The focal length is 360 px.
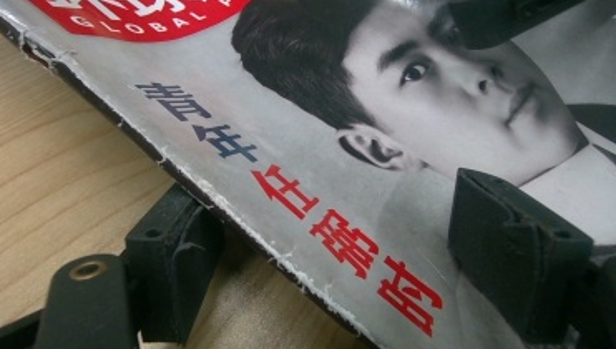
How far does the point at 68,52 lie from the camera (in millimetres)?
80

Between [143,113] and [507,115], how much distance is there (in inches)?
4.58

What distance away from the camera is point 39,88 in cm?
12.3

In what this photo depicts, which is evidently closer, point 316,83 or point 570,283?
point 570,283

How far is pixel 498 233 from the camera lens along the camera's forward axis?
0.07m

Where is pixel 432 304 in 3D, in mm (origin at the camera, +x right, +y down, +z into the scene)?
(29, 31, 85)

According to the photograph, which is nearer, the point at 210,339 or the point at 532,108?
the point at 210,339

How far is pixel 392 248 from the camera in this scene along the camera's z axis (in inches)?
3.59

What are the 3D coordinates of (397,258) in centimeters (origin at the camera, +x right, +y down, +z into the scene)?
(2.2, 2.1, 9.0)

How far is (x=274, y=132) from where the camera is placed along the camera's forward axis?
0.353 ft

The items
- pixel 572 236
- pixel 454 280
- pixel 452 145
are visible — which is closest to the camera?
pixel 572 236

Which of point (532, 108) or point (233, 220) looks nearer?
point (233, 220)

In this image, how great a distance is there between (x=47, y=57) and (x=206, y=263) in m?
0.06

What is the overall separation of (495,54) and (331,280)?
0.406 ft

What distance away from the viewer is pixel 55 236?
0.326 ft

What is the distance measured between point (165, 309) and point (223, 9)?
120 mm

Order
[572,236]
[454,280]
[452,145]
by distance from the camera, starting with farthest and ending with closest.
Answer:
[452,145] > [454,280] > [572,236]

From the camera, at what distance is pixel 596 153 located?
0.403ft

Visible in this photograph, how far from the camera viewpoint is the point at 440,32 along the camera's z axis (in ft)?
0.48

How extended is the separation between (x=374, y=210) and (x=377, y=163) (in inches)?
0.64

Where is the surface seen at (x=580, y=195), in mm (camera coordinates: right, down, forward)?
(84, 6, 112)

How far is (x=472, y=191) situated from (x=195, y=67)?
9.3 centimetres

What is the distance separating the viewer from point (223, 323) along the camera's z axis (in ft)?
0.32
